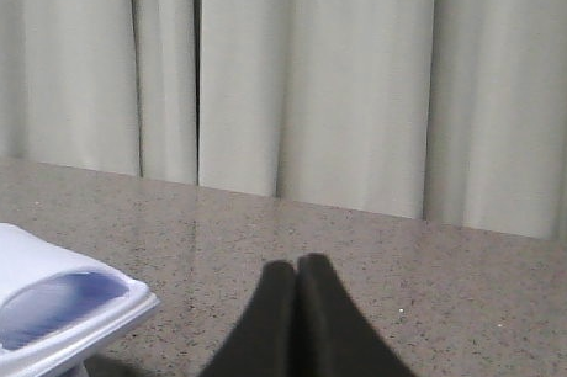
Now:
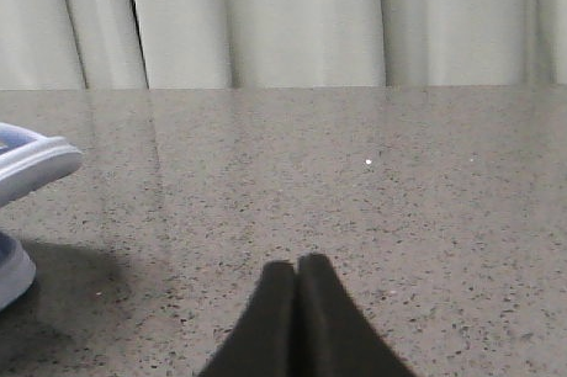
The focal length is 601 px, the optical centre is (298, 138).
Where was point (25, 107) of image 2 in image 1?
[84, 189]
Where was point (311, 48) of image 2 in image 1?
[355, 172]
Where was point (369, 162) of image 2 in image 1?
[401, 310]
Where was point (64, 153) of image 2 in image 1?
[150, 308]
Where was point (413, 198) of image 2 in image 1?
[442, 362]
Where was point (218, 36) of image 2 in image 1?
[271, 147]
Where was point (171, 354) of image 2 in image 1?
out of view
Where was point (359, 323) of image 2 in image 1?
on the gripper
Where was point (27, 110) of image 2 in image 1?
[86, 193]
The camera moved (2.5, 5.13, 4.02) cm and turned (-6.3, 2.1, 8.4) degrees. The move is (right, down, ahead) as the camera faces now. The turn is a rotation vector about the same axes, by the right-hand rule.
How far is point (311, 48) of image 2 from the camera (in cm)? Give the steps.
In image 1: (355, 172)
Lens distortion: small
Without the rotation = (355, 172) rotated by (6.3, -2.1, -8.4) degrees = (332, 99)
Disparity in y = 99 - 48 = 51 px
Pixels from centre = 99 - 138 = -39 px
Depth = (focal length * move down - pixels from centre * move ahead) / disparity = (601 * 5.13 - (-39) * 4.02) / 51 = (3083.13 - (-156.78)) / 51 = 3239.91 / 51 = 63.5 cm
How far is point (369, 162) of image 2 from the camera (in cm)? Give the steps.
In image 1: (401, 310)
Lens distortion: small
Without the rotation = (401, 310) rotated by (6.3, -2.1, -8.4) degrees = (395, 225)
Disparity in y = 225 - 162 = 63 px
Pixels from centre = 225 - 138 = 87 px
Depth = (focal length * move down - pixels from centre * move ahead) / disparity = (601 * 5.13 - 87 * 4.02) / 63 = (3083.13 - 349.74) / 63 = 2733.39 / 63 = 43.4 cm
